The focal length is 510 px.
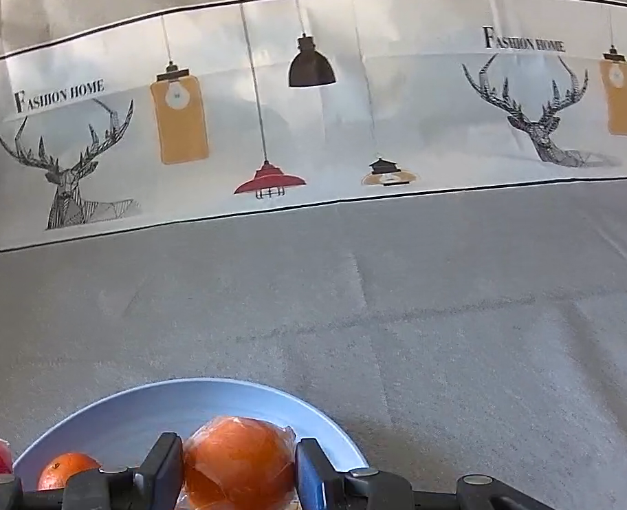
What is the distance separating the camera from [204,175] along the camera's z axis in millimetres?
610

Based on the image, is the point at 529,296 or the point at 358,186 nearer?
the point at 529,296

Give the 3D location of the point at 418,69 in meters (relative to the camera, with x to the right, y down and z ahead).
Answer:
(0.135, -0.233, 0.612)

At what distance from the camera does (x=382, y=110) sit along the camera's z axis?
61.8 cm

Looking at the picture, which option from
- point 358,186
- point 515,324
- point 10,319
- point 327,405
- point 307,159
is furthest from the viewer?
point 307,159

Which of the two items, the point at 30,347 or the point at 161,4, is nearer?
the point at 30,347

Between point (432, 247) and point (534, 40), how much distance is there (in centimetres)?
38.0

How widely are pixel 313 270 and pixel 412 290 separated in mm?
86

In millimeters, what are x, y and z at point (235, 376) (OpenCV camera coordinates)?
(-50, 78, 325)

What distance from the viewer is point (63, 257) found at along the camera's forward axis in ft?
1.630

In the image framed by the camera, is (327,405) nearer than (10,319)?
Yes

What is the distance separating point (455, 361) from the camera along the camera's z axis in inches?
12.64

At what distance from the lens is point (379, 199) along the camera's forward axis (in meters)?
0.534

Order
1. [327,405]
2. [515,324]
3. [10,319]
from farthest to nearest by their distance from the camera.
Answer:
[10,319] > [515,324] > [327,405]

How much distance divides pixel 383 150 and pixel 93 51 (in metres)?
0.382

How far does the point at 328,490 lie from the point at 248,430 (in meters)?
0.042

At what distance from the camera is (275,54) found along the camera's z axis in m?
0.597

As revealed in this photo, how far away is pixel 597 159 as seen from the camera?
595 millimetres

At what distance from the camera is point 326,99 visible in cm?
61.2

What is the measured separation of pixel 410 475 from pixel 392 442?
2.6cm

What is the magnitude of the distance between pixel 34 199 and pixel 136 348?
0.364 meters

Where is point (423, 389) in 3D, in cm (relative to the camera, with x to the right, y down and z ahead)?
(6.9, 7.9, 30.3)

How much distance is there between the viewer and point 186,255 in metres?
0.471
